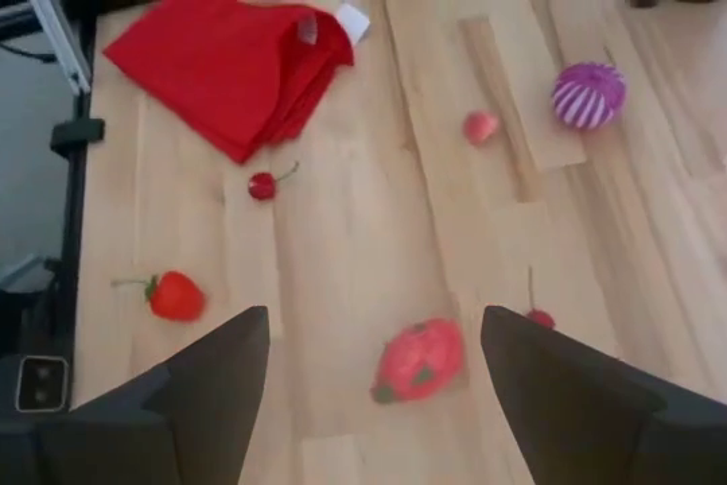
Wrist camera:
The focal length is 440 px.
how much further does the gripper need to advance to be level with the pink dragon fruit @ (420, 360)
Around 15.1 centimeters forward.
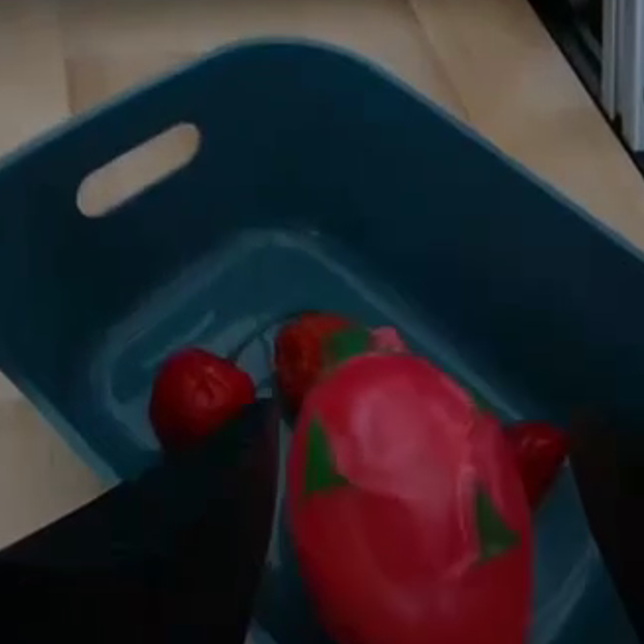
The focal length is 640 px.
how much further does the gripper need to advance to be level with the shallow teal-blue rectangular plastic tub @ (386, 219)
Around 7.6 centimeters forward.
